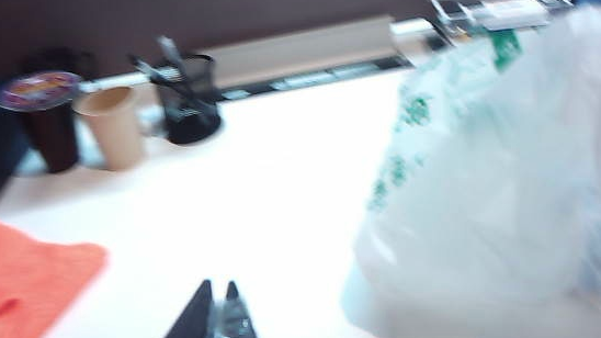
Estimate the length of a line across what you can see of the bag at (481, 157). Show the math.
True size ≈ 21.0 cm
Opposite edges: (481, 38), (481, 300)
Size in pixels = 300 - 38 = 262 px
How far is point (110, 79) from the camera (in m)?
0.855
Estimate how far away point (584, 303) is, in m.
0.378
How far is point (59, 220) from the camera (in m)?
0.572
